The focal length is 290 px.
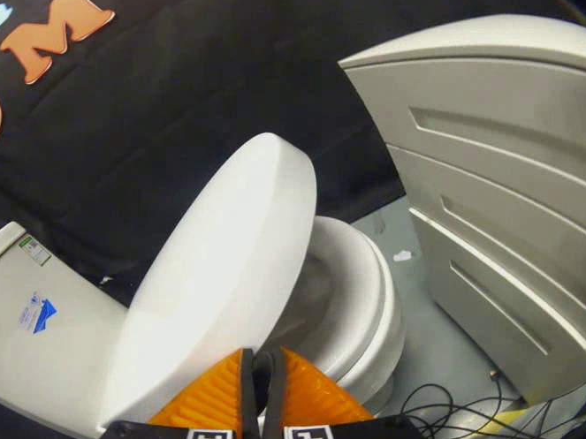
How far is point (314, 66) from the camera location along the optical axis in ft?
2.795

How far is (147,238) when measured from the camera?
104.7 cm

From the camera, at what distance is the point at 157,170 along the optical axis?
91.3 centimetres

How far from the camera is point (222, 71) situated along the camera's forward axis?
0.790 m

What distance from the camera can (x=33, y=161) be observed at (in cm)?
71.9

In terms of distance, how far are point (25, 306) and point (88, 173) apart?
0.694 meters

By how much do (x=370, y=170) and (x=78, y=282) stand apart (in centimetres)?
107.6

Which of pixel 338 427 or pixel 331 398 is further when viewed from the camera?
pixel 331 398

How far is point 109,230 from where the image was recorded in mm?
978

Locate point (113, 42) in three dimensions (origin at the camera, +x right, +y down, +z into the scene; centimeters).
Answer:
(-56.0, -69.0, 60.9)

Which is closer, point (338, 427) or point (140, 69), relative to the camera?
point (338, 427)

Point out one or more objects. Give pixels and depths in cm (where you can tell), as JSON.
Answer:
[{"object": "grey floor", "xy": [445, 339]}, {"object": "tank", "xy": [30, 321], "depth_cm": 30.3}, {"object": "white toilet lid", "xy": [216, 268]}, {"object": "seat", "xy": [361, 304]}]

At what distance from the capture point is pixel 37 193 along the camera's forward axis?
2.600 feet

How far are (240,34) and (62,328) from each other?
1.051 m

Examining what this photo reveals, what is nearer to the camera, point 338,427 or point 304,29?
point 338,427

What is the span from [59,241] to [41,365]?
3.028ft

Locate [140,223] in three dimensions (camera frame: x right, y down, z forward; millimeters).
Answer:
(-597, 16, 1005)

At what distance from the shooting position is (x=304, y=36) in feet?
2.560
